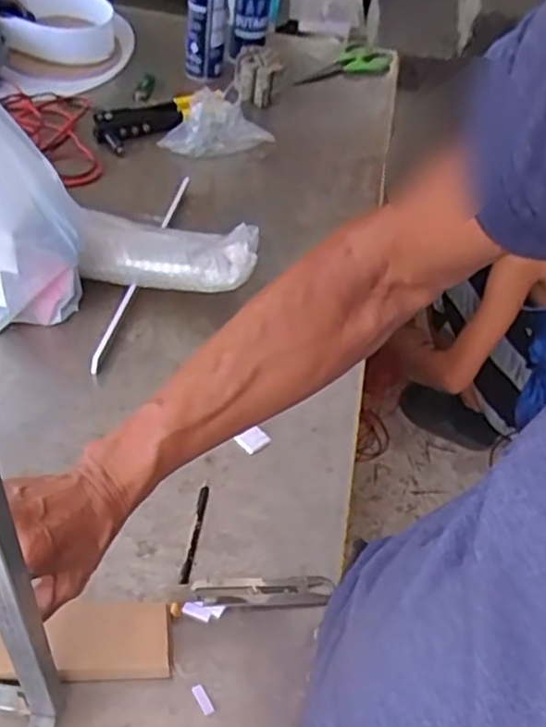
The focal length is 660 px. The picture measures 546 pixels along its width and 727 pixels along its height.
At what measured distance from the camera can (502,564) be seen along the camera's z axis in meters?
0.286

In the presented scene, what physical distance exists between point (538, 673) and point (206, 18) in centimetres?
120.1

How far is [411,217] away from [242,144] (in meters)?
0.774

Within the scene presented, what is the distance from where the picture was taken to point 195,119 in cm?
110.9

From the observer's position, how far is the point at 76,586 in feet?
1.356

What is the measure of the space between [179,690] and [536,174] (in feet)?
1.371

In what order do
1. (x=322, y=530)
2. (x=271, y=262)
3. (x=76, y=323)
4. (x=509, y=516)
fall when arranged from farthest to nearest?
(x=271, y=262)
(x=76, y=323)
(x=322, y=530)
(x=509, y=516)

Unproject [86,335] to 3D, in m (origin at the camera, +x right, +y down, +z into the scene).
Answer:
(-0.228, -0.027, 0.806)

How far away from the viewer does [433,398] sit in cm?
182.3

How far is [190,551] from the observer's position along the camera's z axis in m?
0.582

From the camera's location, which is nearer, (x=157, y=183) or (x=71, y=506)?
(x=71, y=506)

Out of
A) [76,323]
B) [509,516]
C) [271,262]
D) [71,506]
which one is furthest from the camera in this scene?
[271,262]

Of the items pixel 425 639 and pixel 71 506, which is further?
pixel 71 506

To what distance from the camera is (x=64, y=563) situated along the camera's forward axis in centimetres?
39.9

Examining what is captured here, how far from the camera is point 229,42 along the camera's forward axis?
51.25 inches

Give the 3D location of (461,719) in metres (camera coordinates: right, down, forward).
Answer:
(0.085, 0.160, 0.277)

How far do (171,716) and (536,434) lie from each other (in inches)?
14.24

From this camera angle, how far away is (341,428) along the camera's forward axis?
2.421 ft

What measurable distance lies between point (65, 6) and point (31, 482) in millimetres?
1132

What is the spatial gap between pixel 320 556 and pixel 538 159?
0.389 metres

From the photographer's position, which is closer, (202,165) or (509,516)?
(509,516)

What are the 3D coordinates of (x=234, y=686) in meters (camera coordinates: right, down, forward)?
(-0.031, 0.268, 0.500)

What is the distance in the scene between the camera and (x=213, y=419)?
1.482 ft
